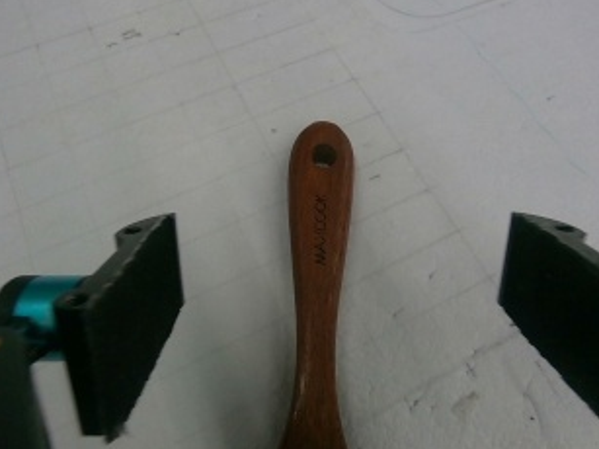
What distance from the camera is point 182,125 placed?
170mm

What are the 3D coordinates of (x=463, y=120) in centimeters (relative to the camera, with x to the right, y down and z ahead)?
(6.8, -4.3, 17.5)

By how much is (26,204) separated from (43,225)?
0.01 metres

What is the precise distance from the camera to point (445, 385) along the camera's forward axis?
5.32 inches

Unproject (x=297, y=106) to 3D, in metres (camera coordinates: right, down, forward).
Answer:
(-0.001, -0.049, 0.175)

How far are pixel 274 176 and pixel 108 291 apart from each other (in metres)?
0.10

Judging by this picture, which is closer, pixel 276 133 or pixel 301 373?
pixel 301 373

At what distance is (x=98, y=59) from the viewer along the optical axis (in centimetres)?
18.2

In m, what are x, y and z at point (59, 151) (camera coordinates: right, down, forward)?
(-0.094, -0.029, 0.165)

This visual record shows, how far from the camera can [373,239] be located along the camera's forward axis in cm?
15.4

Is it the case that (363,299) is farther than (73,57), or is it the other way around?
(73,57)

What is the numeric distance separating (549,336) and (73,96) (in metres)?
0.19

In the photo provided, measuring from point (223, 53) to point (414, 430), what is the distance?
0.16m

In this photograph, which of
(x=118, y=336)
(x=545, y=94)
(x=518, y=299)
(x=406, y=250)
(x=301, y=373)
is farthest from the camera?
(x=545, y=94)

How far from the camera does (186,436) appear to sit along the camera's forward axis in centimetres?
12.8

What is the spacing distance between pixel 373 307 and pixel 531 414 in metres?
0.06

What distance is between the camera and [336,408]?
12.7 centimetres

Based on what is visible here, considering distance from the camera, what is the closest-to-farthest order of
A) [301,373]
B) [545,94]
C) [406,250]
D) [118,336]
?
[118,336], [301,373], [406,250], [545,94]

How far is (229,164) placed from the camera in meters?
0.16

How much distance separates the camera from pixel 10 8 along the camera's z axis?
0.632 ft

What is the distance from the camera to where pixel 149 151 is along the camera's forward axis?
0.17 m

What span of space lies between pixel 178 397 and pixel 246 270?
4.6cm

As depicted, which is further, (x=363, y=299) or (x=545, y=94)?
(x=545, y=94)
